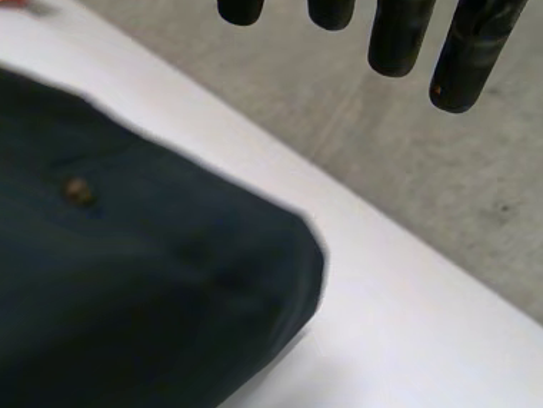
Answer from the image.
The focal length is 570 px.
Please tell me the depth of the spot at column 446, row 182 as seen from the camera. Approx. 62.5 cm.
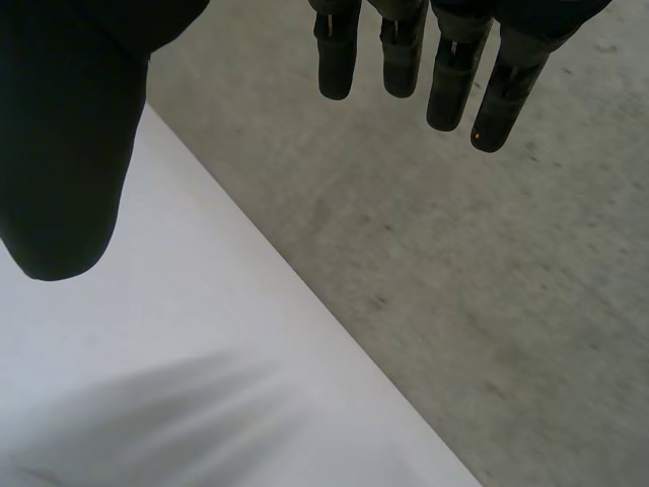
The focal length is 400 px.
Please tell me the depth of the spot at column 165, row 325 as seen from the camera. Approx. 30.8 cm.
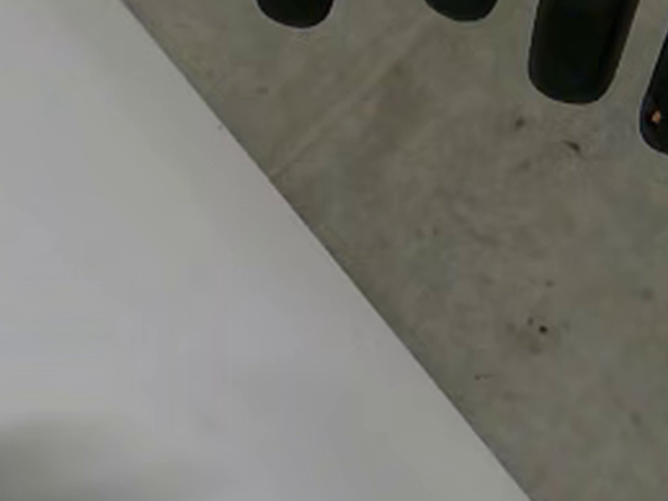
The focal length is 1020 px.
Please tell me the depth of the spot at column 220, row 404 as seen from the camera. Approx. 38.2 cm.
